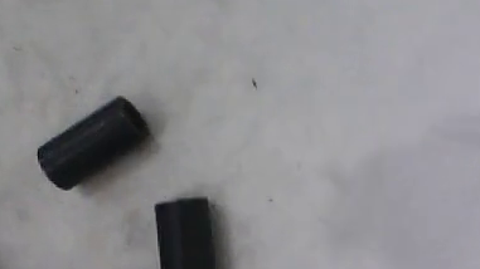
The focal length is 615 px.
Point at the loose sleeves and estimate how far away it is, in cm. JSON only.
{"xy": [187, 252], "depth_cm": 19.2}
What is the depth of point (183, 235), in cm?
19.2
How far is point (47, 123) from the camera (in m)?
0.215
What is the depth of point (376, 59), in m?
0.201
